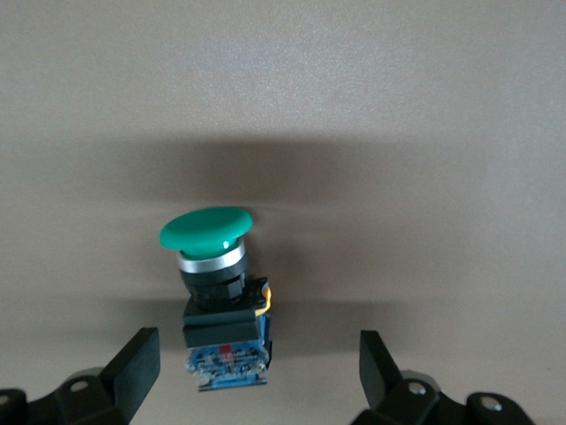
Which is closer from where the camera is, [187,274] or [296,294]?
[187,274]

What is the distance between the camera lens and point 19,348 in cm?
18.0

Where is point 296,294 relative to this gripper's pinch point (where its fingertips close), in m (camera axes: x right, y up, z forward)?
(0.017, 0.019, 0.010)

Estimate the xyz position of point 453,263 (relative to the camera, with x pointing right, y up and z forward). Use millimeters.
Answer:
(84, -25, 170)

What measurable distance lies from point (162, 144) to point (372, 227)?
10.5cm

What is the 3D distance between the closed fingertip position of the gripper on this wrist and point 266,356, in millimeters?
13

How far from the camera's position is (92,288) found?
0.172m

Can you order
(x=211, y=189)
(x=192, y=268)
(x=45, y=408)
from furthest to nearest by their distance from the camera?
(x=211, y=189), (x=192, y=268), (x=45, y=408)

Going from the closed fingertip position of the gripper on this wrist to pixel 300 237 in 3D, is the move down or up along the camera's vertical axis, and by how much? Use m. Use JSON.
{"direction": "up", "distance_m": 0.048}

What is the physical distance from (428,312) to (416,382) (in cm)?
7.8

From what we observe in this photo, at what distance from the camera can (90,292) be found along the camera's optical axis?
0.566ft

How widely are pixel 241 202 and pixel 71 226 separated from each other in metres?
0.084

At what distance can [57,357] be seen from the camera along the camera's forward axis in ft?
0.596

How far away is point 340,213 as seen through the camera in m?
0.163

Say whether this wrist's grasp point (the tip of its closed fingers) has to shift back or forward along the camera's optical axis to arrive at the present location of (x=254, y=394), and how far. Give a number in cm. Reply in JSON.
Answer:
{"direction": "forward", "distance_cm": 2.5}

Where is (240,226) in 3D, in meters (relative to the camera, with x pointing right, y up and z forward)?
(-0.018, -0.005, 0.140)

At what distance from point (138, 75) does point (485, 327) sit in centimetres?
21.0

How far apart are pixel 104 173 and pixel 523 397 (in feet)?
0.823

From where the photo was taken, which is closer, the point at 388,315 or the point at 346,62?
the point at 346,62

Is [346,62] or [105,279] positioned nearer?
[346,62]

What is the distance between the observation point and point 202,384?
15.3 centimetres

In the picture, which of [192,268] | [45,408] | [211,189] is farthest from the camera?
[211,189]

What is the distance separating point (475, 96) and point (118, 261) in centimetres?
18.4

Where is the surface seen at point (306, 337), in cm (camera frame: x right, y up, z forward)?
(1.1, -6.5, 18.0)

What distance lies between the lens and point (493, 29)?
0.470 feet

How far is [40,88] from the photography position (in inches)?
5.83

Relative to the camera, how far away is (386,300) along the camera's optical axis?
174 millimetres
